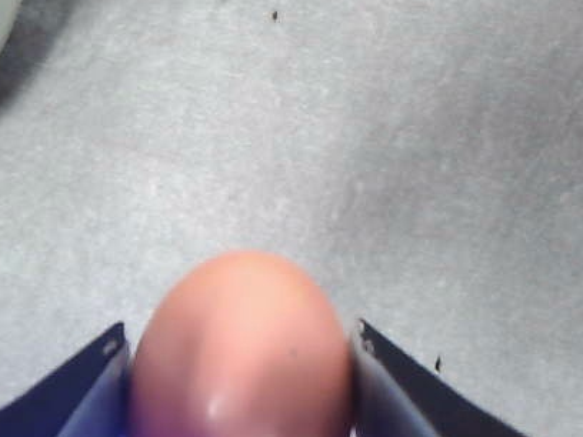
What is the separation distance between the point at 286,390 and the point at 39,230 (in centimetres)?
19.7

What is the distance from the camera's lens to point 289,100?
28.5 cm

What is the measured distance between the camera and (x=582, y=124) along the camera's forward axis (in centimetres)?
28.8

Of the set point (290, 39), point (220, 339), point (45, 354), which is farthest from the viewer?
point (290, 39)

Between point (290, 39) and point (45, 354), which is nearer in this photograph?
point (45, 354)

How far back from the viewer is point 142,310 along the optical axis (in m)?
0.272

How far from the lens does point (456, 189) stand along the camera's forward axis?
283 millimetres

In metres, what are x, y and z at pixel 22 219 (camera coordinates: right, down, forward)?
(-0.118, 0.000, 0.274)

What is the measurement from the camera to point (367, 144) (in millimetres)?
284

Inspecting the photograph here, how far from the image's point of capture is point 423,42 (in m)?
0.290

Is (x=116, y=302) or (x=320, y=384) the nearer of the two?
(x=320, y=384)

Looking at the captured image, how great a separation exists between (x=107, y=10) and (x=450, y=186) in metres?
0.171

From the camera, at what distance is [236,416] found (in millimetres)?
106

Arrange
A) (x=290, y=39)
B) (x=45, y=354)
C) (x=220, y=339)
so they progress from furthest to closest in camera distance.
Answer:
(x=290, y=39) → (x=45, y=354) → (x=220, y=339)

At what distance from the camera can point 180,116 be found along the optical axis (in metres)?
0.282

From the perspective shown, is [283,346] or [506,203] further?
[506,203]

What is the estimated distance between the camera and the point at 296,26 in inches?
11.38

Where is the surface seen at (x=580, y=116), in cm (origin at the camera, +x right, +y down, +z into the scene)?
(12.4, -4.4, 28.9)

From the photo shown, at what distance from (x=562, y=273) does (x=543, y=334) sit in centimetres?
2.7

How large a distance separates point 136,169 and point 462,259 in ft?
0.476

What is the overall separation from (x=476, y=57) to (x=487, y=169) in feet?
0.163

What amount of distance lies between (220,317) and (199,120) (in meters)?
0.177

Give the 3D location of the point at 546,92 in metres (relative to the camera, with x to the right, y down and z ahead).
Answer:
(0.110, -0.055, 0.289)
